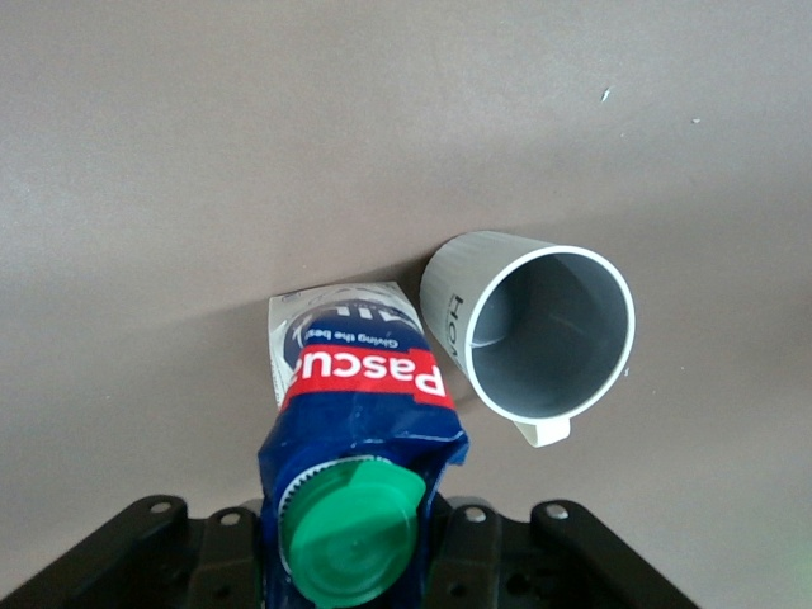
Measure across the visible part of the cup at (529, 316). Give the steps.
True span ≈ 11.7 cm
Edges: (447, 242), (608, 387)
Span in pixels = √((608 - 447)² + (387 - 242)²) = 217 px
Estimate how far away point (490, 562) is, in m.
0.095
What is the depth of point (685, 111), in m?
0.306
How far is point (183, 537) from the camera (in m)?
0.106
